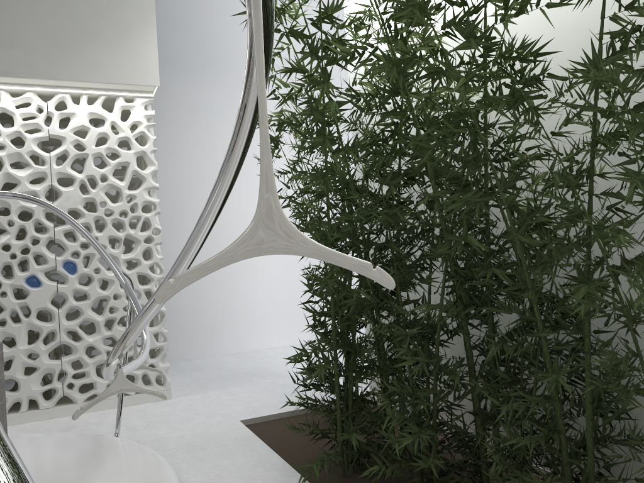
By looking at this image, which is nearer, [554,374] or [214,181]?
[554,374]

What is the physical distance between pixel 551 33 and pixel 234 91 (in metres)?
6.05

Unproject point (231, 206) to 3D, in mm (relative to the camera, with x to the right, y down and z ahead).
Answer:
(-1359, -526, 8398)

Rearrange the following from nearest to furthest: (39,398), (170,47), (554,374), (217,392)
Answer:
1. (554,374)
2. (39,398)
3. (217,392)
4. (170,47)

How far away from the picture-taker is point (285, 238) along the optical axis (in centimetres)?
96

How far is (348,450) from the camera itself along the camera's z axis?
3.53 meters

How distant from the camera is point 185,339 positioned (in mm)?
8028

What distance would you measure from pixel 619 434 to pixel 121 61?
498 centimetres

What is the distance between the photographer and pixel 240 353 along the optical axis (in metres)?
8.18

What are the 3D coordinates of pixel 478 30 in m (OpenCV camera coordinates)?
(0.83, -1.12, 2.97)

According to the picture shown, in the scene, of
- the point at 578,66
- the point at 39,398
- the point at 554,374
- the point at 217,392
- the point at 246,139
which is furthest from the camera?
the point at 217,392

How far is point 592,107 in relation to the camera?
5.95ft

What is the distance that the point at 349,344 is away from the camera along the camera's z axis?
3.61 metres

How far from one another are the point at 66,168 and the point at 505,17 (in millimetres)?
4444

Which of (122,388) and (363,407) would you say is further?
(363,407)

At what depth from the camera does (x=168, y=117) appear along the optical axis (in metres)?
8.07

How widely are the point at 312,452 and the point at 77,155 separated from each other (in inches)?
143

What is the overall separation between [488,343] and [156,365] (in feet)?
12.1

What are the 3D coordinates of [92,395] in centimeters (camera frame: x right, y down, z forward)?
(-234, 157, 568)

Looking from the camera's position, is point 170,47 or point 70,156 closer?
point 70,156

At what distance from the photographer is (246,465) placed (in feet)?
12.3

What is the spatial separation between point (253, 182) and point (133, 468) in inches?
221

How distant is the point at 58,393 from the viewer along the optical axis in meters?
5.29
